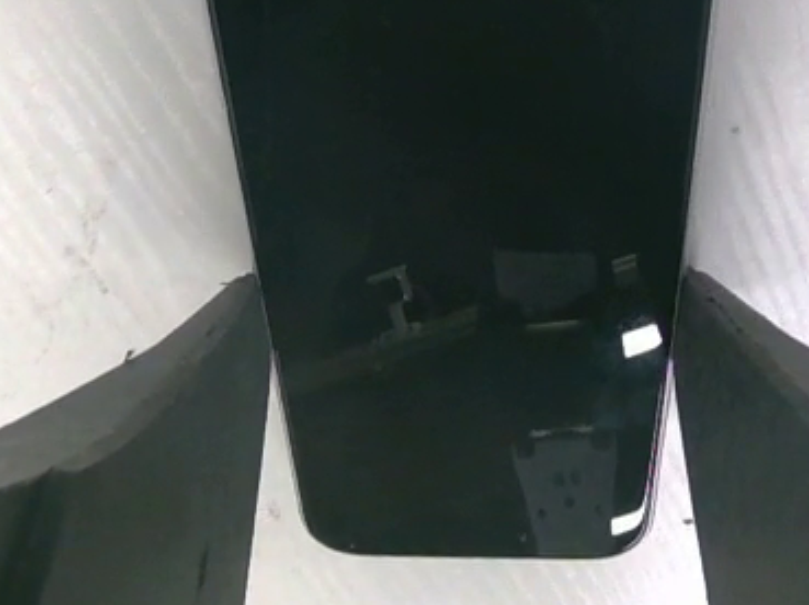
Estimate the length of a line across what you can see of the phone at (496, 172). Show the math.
Physical span ≈ 6.9 cm
Opposite edges: (242, 172), (689, 172)
Span in pixels = 689 − 242 = 447 px
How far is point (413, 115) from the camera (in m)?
0.13
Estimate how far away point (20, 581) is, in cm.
6.3
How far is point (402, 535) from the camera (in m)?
0.17
